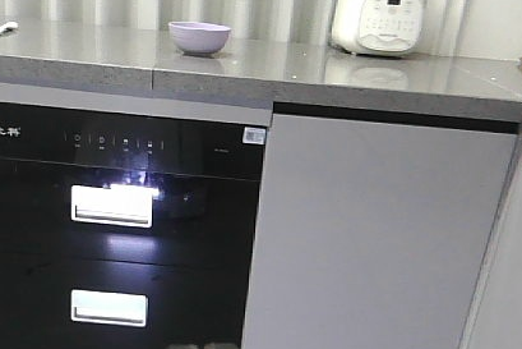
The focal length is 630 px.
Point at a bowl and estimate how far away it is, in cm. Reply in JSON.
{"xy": [197, 38], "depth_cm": 131.5}
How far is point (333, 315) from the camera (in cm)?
136.2
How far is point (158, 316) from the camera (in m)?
1.390
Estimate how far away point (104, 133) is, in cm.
122.9
